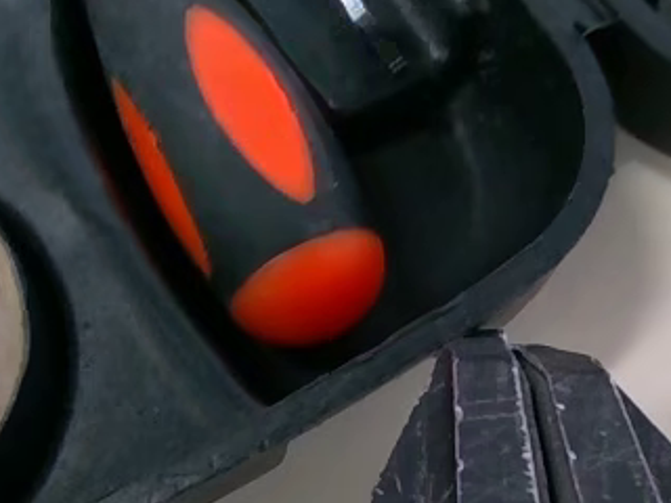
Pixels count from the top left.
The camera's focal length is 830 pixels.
farther one between pixel (565, 489) and pixel (615, 300) ... pixel (615, 300)
pixel (137, 260) depth estimate ... 11.5 centimeters
distance camera to pixel (521, 202) ... 12.3 centimeters
pixel (667, 95) or pixel (630, 418) in front ... pixel (630, 418)
